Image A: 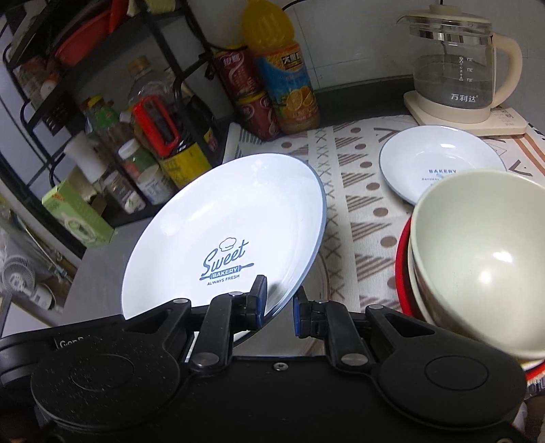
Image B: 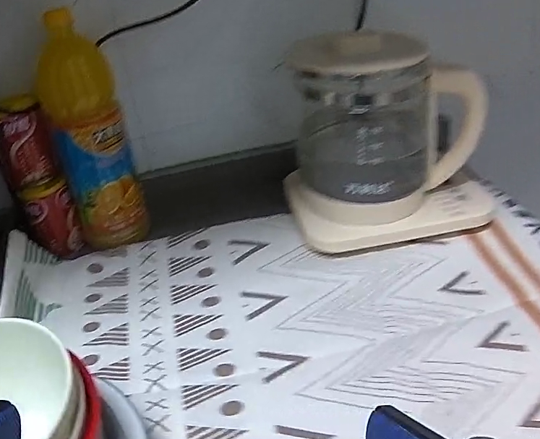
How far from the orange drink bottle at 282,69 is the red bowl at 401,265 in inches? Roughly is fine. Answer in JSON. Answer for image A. {"answer_in": 13}
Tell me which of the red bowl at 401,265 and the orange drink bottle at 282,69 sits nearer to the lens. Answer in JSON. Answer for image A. {"answer": "red bowl"}
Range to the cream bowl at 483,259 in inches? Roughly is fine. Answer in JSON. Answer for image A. {"answer_in": 7}
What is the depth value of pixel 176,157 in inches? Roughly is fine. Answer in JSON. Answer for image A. {"answer_in": 13}
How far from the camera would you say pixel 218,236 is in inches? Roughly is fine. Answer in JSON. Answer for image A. {"answer_in": 8}
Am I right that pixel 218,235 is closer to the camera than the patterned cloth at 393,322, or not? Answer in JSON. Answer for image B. {"answer": false}
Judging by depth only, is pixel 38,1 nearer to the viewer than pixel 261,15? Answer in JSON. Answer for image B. {"answer": true}
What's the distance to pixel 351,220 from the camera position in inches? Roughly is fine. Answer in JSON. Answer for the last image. {"answer_in": 21}
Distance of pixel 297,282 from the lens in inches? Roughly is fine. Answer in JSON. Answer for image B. {"answer_in": 21}
